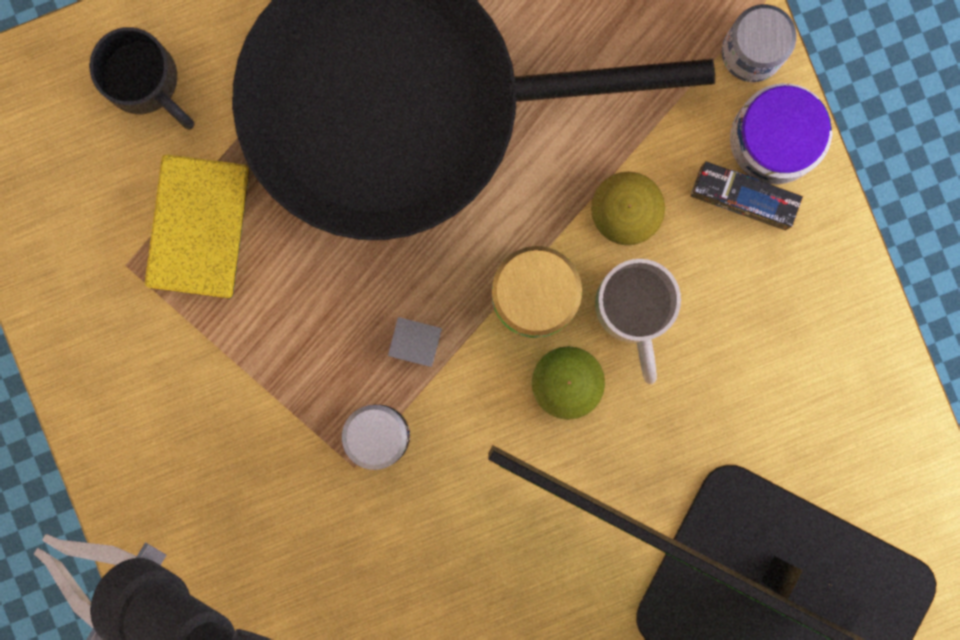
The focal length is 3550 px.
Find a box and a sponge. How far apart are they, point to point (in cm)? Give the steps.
Box: pixel (746, 196), depth: about 296.5 cm
Sponge: pixel (197, 226), depth: about 300.8 cm
Gap across the image: about 46.2 cm
Depth gap = 300.8 - 296.5 = 4.3 cm
Distance = sqrt(gap across the image^2 + depth gap^2) = sqrt(46.2^2 + 4.3^2) = 46.4 cm
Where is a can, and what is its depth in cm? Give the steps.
Position in the image: (536, 291)
Opposite edges: (537, 246), (537, 337)
Span in the image = 337 - 246 = 91 px
Real span: about 7.5 cm
Depth = focal length * real span / span in the image = 3550 * 7.5 / 91 = 292.6 cm
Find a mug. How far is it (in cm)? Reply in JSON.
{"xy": [136, 73], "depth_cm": 303.5}
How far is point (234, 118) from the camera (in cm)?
299.0
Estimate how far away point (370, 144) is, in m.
3.03
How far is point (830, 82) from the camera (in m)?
3.74
